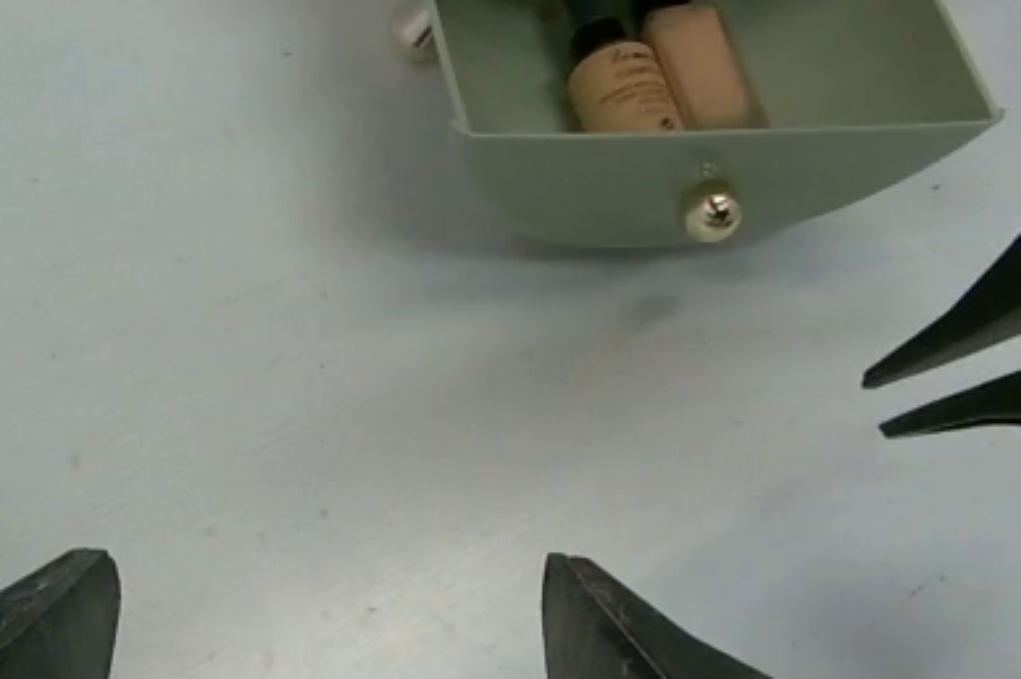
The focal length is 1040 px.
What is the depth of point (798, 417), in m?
0.424
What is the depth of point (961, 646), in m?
0.396
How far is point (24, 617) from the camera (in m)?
0.116
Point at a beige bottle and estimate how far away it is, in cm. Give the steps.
Location: (688, 38)
Opposite edges: (660, 63), (727, 32)
Size in pixels = √((727 - 660)² + (63 - 32)²) = 74 px
Actual size ≈ 3.1 cm
Depth = focal length × actual size / size in pixels = 1040 × 3.1 / 74 = 43.6 cm
